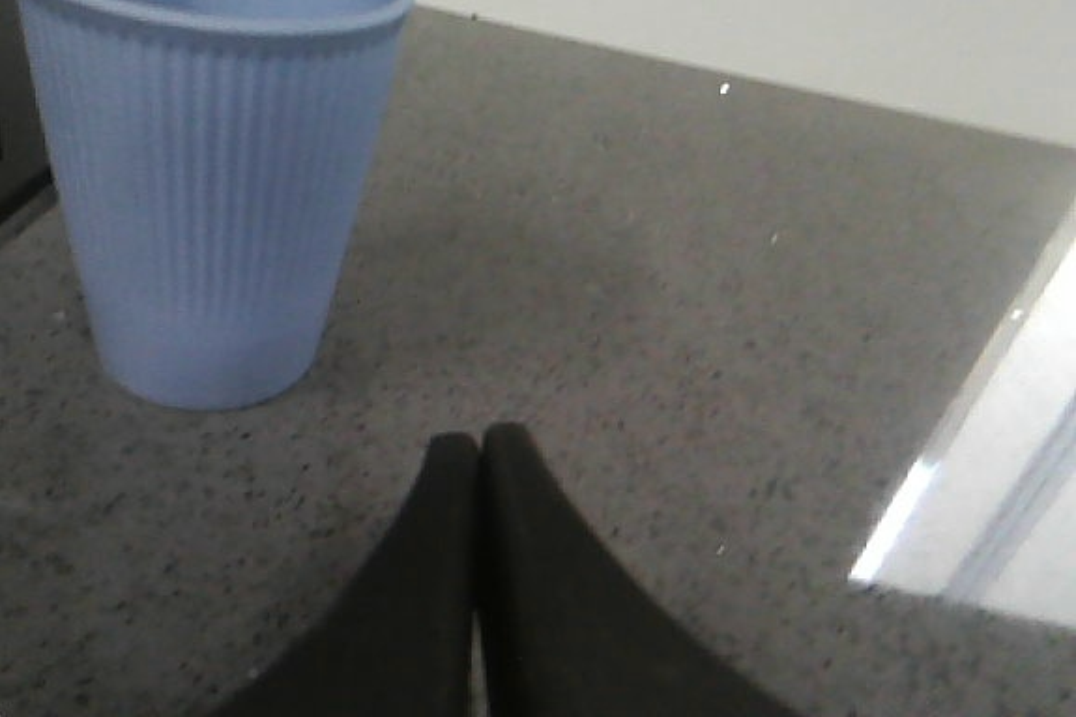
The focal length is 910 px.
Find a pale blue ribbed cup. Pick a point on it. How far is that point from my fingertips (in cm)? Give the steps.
Where the fingertips would meet: pixel (489, 497), depth ≈ 11.7 cm
Pale blue ribbed cup: pixel (212, 47), depth ≈ 16.7 cm
Ahead = object depth − fingertip depth = 16.7 − 11.7 = 5.0 cm
Right of the fingertips ≈ -5.0 cm
Down from the fingertips ≈ -6.8 cm
Straight-line distance = √(ahead² + right² + down²) = √(5.0² + (-5.0)² + (-6.8)²) = 9.8 cm
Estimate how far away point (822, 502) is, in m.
0.245
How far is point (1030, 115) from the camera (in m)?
0.528
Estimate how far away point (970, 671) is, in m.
0.208
